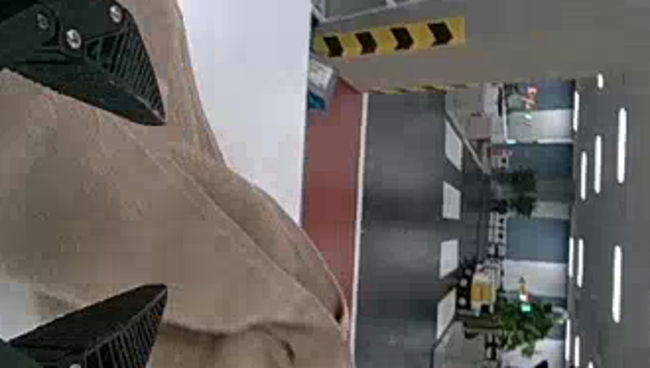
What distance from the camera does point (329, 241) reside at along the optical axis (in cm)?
293.7

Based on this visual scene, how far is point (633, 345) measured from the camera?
6137 mm

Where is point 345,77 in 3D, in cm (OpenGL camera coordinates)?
(13.0, 66.9, -273.3)

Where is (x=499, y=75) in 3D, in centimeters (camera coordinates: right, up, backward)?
(101.9, 63.1, -252.4)

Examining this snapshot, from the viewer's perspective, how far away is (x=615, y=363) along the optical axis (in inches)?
278.53

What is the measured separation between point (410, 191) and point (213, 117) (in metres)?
4.428

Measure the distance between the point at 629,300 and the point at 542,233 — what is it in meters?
6.321

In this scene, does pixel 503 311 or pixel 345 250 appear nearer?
pixel 345 250

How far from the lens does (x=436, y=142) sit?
5.994 m

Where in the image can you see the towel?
[97,205]

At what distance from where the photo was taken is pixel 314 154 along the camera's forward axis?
274.2 centimetres

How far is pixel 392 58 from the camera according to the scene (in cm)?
235.9

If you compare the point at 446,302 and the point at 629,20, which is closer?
the point at 629,20

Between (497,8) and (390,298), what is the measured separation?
9.291 ft

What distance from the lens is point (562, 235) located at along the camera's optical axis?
1227.1 centimetres

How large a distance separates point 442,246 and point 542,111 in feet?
25.185

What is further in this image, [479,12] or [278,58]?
[479,12]

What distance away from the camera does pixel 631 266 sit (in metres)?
6.419
